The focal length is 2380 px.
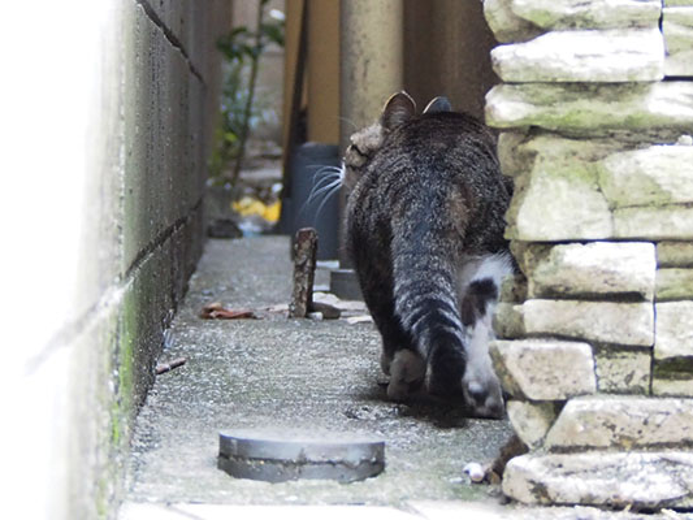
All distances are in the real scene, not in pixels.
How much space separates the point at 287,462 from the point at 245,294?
7.53 metres

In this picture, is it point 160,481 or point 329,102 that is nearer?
point 160,481

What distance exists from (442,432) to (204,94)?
11.1 m

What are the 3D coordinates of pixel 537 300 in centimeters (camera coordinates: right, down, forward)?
(42, 9, 520)

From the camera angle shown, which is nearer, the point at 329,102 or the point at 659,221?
the point at 659,221

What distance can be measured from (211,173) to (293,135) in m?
6.63

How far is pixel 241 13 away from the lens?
111ft

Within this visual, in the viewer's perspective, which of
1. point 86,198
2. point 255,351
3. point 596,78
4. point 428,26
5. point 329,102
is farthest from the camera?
point 329,102

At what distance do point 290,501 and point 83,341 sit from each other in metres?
1.50

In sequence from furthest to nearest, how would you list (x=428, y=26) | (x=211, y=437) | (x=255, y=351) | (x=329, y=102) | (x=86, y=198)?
(x=329, y=102), (x=428, y=26), (x=255, y=351), (x=211, y=437), (x=86, y=198)

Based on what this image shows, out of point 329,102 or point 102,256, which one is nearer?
point 102,256

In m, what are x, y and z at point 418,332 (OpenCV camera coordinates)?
(0.19, 0.19, 6.17)

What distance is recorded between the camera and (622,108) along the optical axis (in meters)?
5.11

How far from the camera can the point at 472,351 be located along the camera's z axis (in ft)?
22.3

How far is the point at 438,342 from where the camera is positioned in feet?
19.8

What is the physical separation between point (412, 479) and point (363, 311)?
5.91m

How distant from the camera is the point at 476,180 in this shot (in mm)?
7119

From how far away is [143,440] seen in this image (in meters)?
6.16

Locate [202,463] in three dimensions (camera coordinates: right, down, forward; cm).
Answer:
(-35, 49, 574)

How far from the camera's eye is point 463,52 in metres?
11.4

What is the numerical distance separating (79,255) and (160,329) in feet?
16.2

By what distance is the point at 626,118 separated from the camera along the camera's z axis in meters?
5.12

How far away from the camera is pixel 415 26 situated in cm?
1375
